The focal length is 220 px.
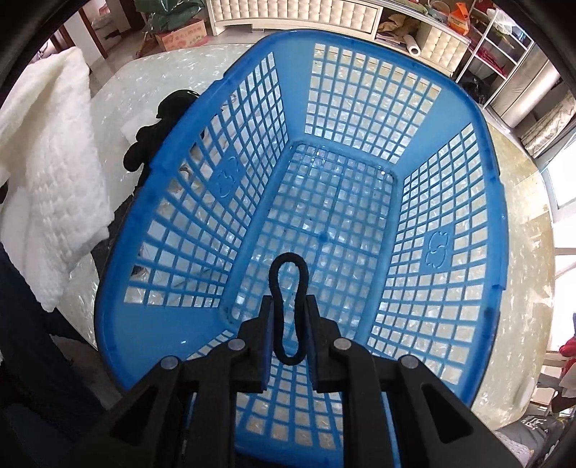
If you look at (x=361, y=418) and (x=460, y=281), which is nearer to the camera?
(x=361, y=418)

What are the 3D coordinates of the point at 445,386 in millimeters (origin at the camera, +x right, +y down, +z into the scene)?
(51, 46, 48)

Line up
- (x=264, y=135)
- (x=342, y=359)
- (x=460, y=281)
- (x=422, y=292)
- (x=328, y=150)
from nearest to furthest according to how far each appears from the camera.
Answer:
(x=342, y=359)
(x=460, y=281)
(x=422, y=292)
(x=264, y=135)
(x=328, y=150)

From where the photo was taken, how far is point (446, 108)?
0.12 m

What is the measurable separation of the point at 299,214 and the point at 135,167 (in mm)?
187

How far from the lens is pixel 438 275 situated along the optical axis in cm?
12.8

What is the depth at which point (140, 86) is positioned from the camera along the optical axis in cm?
27.7

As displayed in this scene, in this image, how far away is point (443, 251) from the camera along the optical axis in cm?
12.9

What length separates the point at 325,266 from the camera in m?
0.20

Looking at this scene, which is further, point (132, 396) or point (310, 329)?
point (310, 329)

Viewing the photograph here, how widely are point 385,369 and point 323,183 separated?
186 millimetres

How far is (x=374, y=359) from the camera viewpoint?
0.228ft

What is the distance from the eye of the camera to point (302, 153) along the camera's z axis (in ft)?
0.74

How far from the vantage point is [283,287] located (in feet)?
0.63

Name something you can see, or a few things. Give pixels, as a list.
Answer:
- black hair tie (288,306)

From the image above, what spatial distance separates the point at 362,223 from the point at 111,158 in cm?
36.0

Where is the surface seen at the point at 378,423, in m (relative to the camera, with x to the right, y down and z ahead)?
(0.023, 0.046, 0.039)

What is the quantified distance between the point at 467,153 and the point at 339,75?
0.12 meters
